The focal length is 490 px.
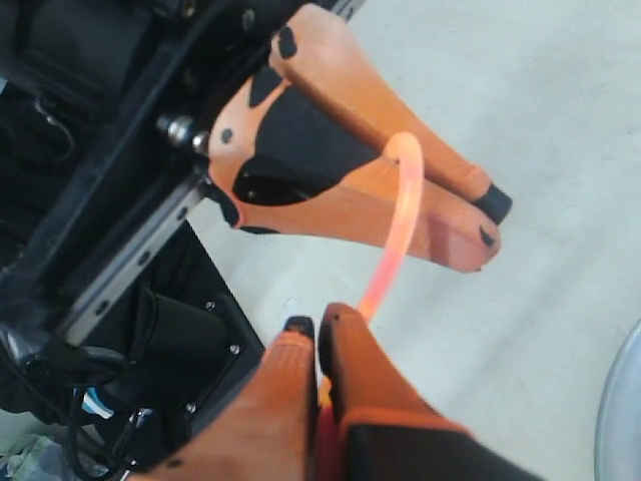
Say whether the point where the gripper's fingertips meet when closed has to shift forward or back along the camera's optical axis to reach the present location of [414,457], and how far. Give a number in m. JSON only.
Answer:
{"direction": "back", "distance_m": 0.058}

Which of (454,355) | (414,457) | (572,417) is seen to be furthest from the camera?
(454,355)

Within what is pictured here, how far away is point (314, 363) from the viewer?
0.093 meters

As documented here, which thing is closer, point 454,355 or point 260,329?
point 454,355

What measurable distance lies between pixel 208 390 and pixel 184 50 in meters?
0.422

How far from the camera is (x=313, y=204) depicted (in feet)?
0.464

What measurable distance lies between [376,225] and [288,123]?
38 millimetres

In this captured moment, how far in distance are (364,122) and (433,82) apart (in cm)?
38.9

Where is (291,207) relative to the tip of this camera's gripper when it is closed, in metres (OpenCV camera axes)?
(-0.009, -0.037, 0.024)

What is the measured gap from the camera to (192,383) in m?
0.484

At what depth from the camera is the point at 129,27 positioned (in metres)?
0.138

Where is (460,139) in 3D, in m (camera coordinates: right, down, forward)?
(0.126, -0.070, 0.440)

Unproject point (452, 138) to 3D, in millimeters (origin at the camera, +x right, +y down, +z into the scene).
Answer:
(120, -72, 446)

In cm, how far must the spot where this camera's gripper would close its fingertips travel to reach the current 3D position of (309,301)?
35.4

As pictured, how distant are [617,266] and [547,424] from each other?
0.107 metres

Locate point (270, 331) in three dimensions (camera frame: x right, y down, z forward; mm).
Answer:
(-47, 111, 489)

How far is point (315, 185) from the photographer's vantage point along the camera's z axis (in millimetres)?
137

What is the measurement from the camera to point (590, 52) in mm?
396

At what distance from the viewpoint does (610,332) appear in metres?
0.298

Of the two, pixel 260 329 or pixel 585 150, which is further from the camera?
pixel 260 329

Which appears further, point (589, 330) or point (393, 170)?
point (589, 330)

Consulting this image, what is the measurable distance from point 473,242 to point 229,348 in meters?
0.405

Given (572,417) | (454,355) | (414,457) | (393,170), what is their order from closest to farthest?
(414,457) < (393,170) < (572,417) < (454,355)

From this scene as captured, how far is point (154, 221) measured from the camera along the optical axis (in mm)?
158

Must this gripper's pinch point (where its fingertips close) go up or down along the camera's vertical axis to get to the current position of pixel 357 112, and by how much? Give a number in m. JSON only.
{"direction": "up", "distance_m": 0.063}

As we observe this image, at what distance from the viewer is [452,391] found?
34.4 centimetres

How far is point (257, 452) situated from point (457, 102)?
443 mm
